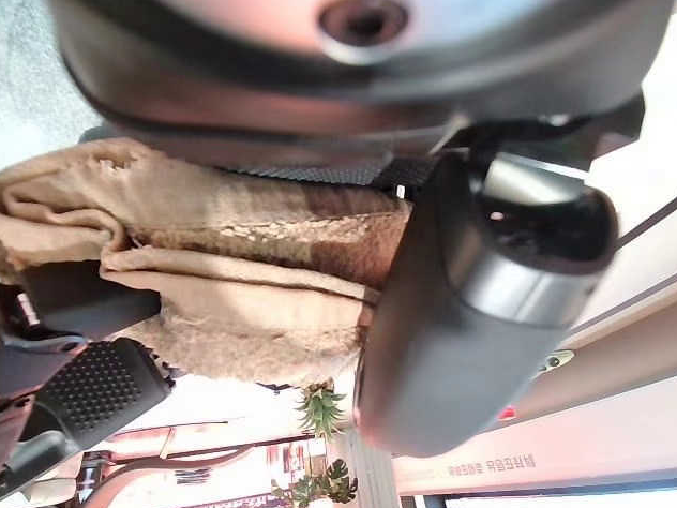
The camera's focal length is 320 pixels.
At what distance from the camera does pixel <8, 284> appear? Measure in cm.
9.6 cm.
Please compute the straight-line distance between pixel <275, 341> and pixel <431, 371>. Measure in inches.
1.8 in.
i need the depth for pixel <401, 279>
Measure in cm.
6.8 cm.
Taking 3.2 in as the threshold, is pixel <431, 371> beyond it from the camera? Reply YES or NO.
NO.
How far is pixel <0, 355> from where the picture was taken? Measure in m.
0.086 m.
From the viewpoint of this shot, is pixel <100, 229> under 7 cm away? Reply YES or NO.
NO.
